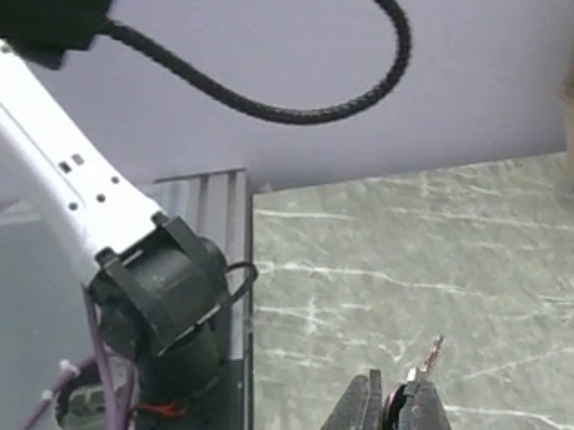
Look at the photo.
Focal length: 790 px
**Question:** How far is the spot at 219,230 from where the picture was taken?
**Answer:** 0.813 m.

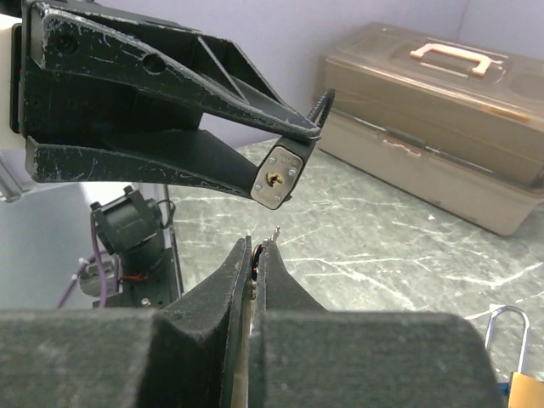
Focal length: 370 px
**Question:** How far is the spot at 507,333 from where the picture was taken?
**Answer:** 0.488 m.

